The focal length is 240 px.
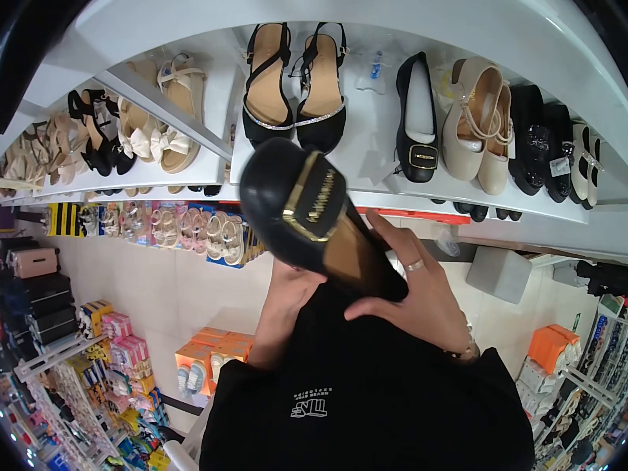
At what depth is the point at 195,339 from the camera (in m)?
1.36

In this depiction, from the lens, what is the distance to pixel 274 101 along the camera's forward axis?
1.150ft

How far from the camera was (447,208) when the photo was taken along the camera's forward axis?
29.92 inches

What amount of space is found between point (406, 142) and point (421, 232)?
1168mm

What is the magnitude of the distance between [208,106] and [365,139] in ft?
1.07

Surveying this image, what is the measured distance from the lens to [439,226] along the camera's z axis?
1.38 metres

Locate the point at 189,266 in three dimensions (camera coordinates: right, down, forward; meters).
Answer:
(-0.888, 0.220, 1.557)

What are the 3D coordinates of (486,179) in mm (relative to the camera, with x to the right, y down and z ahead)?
(328, -107, 366)

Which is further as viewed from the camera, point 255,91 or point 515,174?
point 515,174

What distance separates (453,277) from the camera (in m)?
1.38

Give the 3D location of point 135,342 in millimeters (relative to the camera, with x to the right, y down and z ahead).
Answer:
(-1507, 902, 1473)

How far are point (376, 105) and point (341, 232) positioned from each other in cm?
31.3

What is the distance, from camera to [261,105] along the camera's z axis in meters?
0.36

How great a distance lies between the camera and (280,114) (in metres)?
0.37

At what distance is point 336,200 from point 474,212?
0.81m

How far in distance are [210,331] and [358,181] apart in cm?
154.5

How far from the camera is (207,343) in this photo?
4.420 feet

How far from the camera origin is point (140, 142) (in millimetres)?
352

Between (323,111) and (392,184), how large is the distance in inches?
6.88
